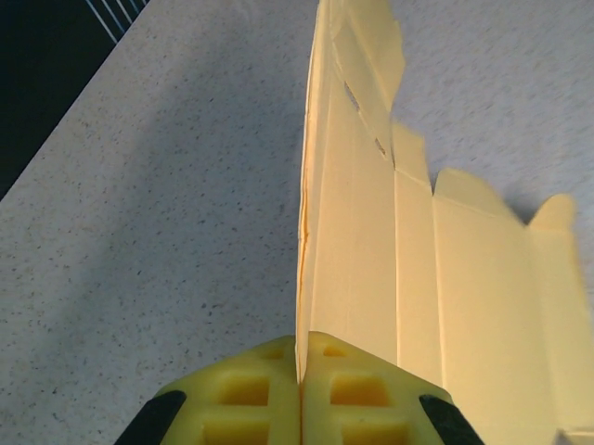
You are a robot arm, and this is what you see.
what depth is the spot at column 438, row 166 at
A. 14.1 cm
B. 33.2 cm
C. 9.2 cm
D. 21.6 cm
B.
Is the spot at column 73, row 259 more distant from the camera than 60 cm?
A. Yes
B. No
B.
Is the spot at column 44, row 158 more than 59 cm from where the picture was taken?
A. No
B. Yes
A.
